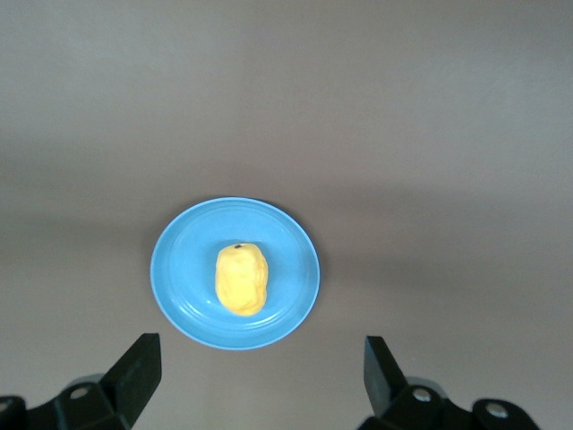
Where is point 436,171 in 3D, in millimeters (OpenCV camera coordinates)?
(173, -52, 404)

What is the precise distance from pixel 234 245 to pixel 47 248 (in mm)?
233

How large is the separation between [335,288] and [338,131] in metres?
0.19

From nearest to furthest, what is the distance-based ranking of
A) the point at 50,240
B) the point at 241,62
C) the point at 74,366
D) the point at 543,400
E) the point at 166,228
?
1. the point at 241,62
2. the point at 166,228
3. the point at 50,240
4. the point at 74,366
5. the point at 543,400

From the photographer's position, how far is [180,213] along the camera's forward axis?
1.344 ft

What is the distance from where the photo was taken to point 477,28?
0.36 metres

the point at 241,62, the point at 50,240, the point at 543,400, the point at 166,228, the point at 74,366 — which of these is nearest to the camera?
the point at 241,62

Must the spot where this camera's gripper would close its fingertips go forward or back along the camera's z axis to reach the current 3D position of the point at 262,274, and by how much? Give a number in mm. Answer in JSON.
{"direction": "forward", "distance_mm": 226}

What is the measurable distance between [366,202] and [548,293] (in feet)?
0.92

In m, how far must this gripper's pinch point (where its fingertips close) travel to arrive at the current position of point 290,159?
0.26

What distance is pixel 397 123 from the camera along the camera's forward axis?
15.26 inches

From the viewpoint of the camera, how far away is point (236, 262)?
0.38 meters

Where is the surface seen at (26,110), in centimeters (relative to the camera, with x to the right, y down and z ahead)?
(-28.5, -11.5, 37.3)

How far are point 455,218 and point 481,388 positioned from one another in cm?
26.5

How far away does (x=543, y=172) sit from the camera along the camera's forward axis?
0.41m

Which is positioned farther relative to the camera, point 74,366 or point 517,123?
point 74,366

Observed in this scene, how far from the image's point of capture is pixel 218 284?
15.31 inches

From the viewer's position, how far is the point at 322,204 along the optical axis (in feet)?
1.35

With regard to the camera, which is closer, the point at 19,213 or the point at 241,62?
the point at 241,62

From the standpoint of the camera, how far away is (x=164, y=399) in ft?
1.59

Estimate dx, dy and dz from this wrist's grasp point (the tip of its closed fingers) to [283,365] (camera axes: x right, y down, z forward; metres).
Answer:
(0.003, 0.145, 0.310)

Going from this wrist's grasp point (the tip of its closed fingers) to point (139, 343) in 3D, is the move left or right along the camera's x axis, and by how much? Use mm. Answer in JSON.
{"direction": "left", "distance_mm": 48}

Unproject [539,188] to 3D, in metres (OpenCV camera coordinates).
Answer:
(0.302, -0.034, 0.413)

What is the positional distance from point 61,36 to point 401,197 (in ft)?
1.34

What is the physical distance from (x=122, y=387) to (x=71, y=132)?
14.08 inches

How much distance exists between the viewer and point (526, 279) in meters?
0.45

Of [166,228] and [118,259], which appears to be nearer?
[166,228]
